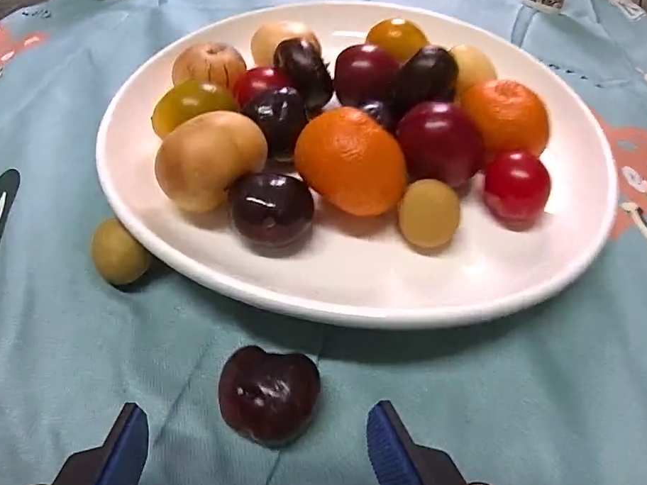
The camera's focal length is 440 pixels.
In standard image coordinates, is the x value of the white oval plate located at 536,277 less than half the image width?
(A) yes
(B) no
B
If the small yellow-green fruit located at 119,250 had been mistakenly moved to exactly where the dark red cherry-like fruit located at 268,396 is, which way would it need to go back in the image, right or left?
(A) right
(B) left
B
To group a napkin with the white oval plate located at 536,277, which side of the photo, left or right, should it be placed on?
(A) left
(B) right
B
